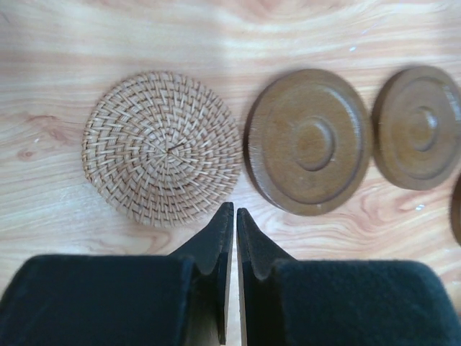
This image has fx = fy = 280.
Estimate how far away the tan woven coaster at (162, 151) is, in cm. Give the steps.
Real size ≈ 9.6 cm
Edge pixels: (108, 203), (215, 96)
Apparent size = √((215 − 108)² + (203 − 96)²) = 151 px
Distance = focal length × real size / apparent size = 280 × 9.6 / 151 = 17.8 cm
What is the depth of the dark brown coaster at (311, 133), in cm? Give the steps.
Real size ≈ 10.7 cm
Edge pixels: (310, 70), (310, 215)
Apparent size = 215 − 70 = 145 px
Distance = focal length × real size / apparent size = 280 × 10.7 / 145 = 20.7 cm
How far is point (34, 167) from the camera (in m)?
0.160
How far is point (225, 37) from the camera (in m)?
0.190
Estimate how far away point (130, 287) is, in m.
0.032
